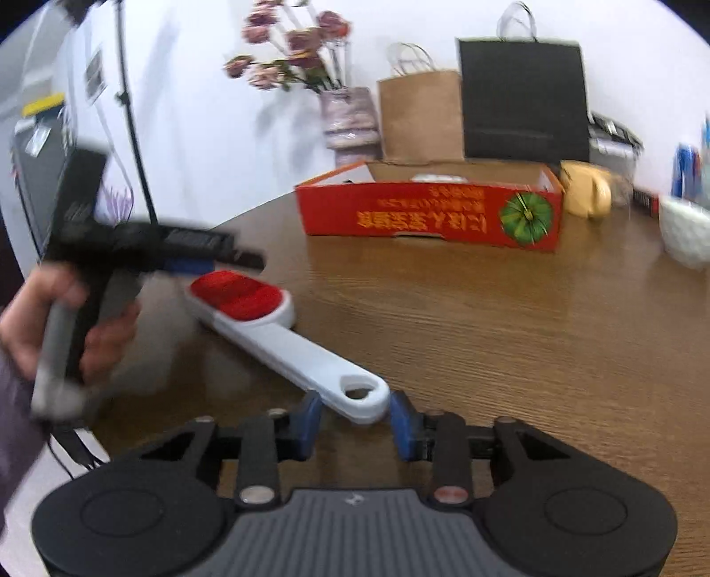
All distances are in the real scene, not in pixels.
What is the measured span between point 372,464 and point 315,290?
7.52 inches

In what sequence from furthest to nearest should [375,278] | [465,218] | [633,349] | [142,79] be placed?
[142,79], [465,218], [375,278], [633,349]

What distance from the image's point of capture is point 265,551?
0.134 ft

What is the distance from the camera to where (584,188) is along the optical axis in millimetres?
396

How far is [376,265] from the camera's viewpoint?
1.102 ft

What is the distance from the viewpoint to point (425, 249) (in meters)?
0.354

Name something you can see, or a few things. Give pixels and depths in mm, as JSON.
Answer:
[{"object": "white lint brush", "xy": [284, 337], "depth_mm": 209}]

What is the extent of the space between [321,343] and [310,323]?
31mm

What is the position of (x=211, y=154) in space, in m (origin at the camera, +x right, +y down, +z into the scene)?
(-0.547, -0.626, 1.049)

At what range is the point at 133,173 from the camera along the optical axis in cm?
138.6

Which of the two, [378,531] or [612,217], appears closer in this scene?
[378,531]

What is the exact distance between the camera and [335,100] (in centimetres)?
62.6

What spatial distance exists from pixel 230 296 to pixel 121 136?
6.103 feet

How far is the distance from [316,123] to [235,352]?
32.04 inches

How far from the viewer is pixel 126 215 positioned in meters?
1.605

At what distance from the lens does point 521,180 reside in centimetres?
46.6

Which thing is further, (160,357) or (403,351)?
(160,357)

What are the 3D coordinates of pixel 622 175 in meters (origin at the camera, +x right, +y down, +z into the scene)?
(0.517, -0.280, 0.438)
